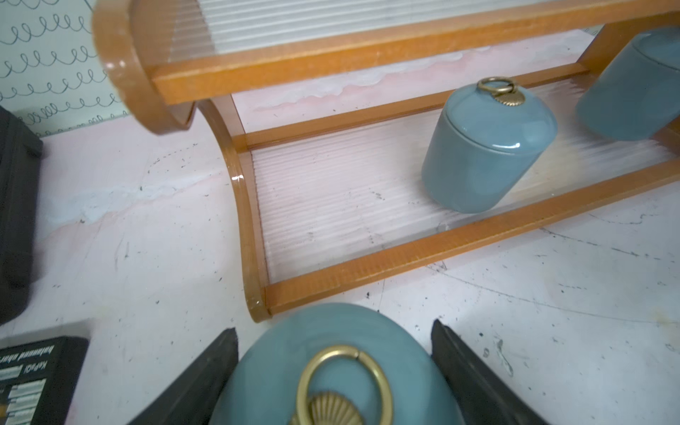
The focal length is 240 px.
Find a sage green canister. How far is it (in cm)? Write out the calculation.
Position in the image: (497, 126)
Edge pixels: (442, 110), (520, 177)
Size in the image = √((520 − 442)² + (177 − 110)²) = 103 px
Actual size ≈ 7.4 cm
Distance from the camera = focal length × actual size / size in the image = 240 × 7.4 / 103 = 17.2 cm
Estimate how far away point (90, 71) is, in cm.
30.6
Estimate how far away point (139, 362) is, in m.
0.175
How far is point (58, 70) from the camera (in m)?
0.293
